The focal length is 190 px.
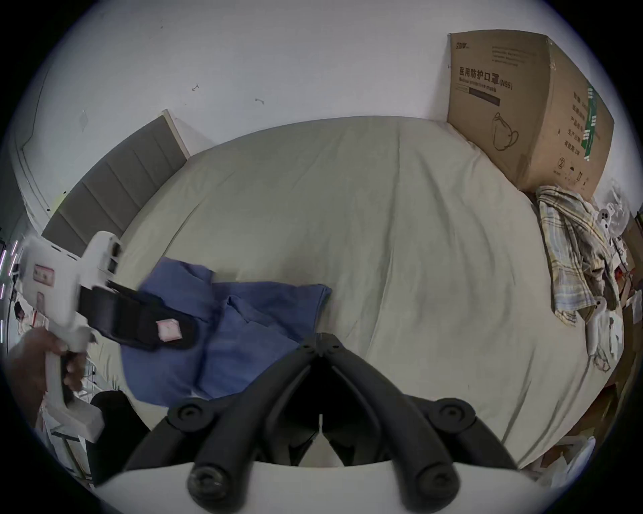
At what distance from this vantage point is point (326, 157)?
46.7cm

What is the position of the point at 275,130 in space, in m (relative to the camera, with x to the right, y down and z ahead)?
(-0.217, -0.595, 0.748)

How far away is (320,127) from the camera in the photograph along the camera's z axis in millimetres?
661

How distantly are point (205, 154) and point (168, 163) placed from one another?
235 millimetres

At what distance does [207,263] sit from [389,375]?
33.7 cm

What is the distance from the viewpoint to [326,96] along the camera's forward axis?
0.67 m

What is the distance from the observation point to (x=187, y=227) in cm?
39.8

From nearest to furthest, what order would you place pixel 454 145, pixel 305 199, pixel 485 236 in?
1. pixel 485 236
2. pixel 305 199
3. pixel 454 145

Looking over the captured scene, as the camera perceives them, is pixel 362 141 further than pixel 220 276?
Yes

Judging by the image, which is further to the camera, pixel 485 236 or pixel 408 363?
pixel 485 236

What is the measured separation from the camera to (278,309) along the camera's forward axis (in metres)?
0.22

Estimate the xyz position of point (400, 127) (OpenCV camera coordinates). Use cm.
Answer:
(29.9, -49.6, 57.5)

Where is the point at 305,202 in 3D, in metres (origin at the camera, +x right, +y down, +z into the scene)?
(-0.030, -0.106, 0.359)

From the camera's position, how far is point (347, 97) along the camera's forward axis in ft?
2.17

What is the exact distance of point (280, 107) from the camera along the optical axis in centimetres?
72.1

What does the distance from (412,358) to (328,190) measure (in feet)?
1.08

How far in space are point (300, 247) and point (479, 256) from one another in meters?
0.29

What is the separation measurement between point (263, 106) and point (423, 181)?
85.3 centimetres

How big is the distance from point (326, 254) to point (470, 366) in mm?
248

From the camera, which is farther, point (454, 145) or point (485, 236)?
point (454, 145)

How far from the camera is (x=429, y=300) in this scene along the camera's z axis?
21.2 cm

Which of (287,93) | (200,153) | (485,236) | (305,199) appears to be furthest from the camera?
(200,153)

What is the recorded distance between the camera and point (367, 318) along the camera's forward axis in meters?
0.21
